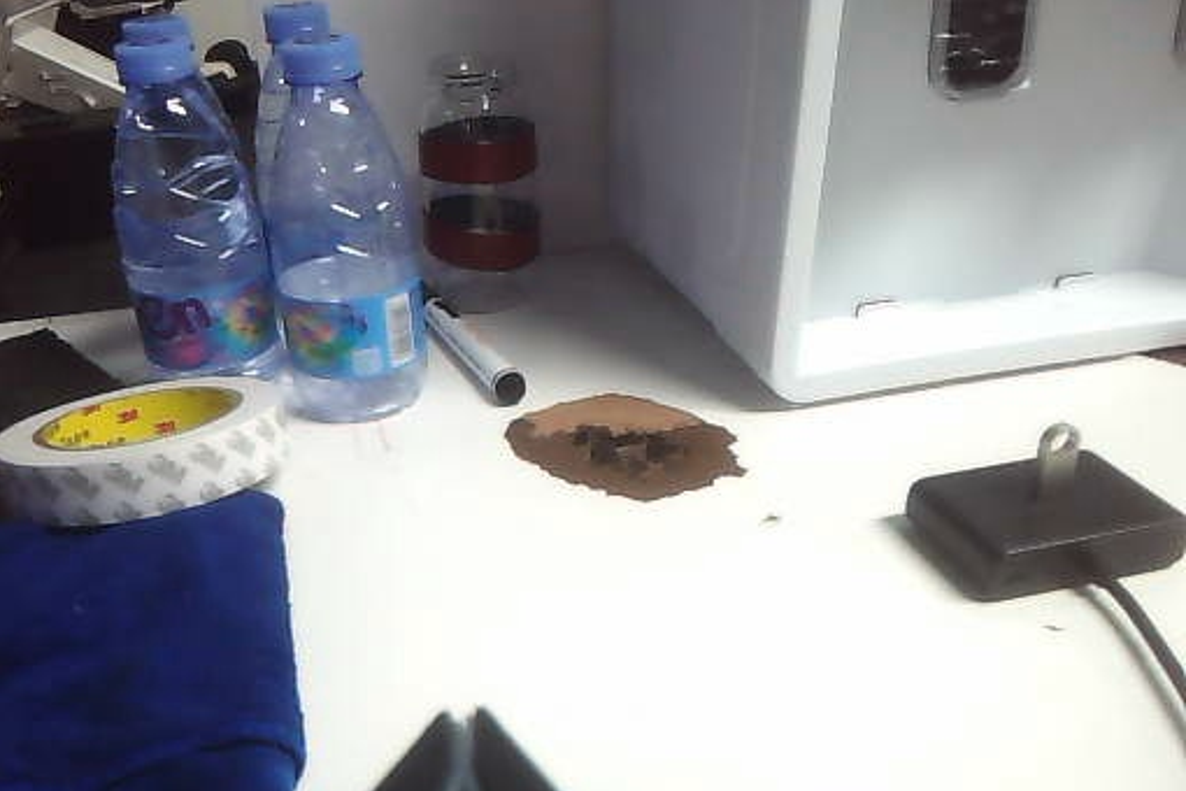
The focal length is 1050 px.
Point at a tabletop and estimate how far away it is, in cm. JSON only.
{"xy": [675, 687], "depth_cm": 33.3}
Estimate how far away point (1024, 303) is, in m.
0.51
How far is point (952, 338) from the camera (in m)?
0.48
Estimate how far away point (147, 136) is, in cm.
46.6
